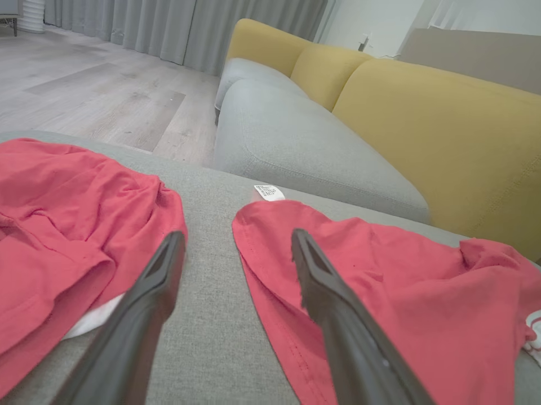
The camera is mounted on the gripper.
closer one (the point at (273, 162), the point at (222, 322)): The point at (222, 322).
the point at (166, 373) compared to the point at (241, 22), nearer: The point at (166, 373).
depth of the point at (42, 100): 47.5 inches.
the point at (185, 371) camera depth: 6.2 inches.
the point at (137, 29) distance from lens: 119.1 inches.
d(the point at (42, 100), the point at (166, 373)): 62.9 inches.
